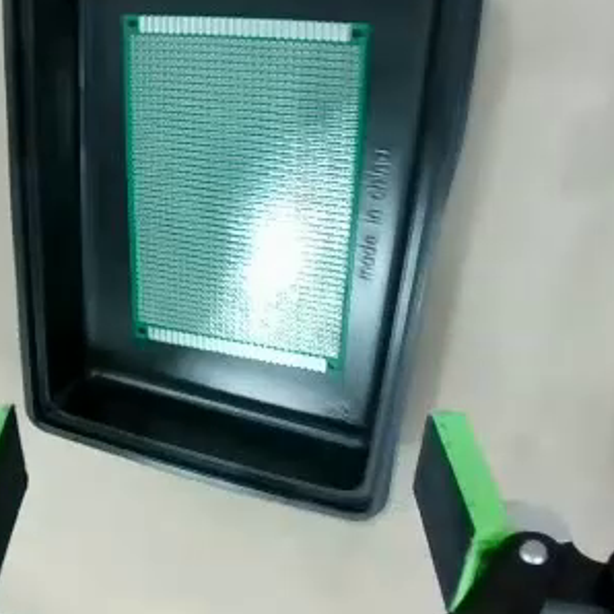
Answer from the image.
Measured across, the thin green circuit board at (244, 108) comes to 79 mm.
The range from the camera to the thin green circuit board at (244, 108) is 232 mm.
